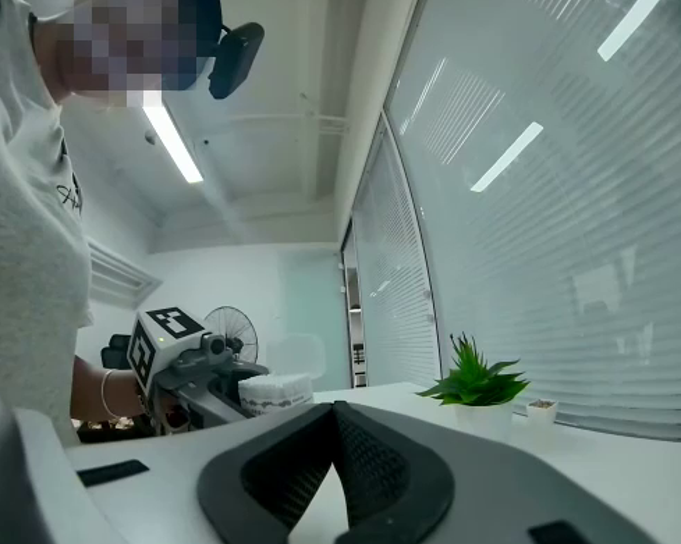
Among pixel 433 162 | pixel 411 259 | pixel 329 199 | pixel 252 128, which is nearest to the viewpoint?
pixel 433 162

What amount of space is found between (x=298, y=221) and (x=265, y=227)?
486 millimetres

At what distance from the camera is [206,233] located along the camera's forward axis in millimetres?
2811

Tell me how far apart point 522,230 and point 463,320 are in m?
0.32

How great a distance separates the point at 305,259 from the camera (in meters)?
2.81

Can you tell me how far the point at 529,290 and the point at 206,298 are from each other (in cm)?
302.5

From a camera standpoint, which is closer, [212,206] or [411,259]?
[411,259]

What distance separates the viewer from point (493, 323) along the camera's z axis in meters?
0.48

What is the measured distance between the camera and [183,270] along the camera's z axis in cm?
256.3

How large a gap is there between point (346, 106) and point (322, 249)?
5.819ft

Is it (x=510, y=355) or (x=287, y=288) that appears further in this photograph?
(x=287, y=288)

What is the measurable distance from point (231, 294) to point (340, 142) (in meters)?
2.38

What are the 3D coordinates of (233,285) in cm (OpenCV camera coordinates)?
(-139.4, 15.7, 256.9)

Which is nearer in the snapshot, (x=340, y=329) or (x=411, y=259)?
(x=411, y=259)

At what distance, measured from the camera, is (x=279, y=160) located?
8.703 feet

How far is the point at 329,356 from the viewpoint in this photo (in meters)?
2.39

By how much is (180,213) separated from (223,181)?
959mm

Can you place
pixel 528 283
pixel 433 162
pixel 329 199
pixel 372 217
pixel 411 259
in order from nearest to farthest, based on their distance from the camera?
pixel 528 283 < pixel 433 162 < pixel 411 259 < pixel 372 217 < pixel 329 199

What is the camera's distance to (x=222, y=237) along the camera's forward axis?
9.227 ft

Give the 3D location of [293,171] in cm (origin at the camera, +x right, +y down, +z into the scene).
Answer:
(-66.1, -143.9, 288.3)

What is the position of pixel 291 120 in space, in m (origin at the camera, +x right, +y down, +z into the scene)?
(-0.536, -1.735, 2.152)

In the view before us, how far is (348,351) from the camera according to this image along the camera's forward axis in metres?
2.44

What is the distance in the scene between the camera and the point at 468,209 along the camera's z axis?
0.58m
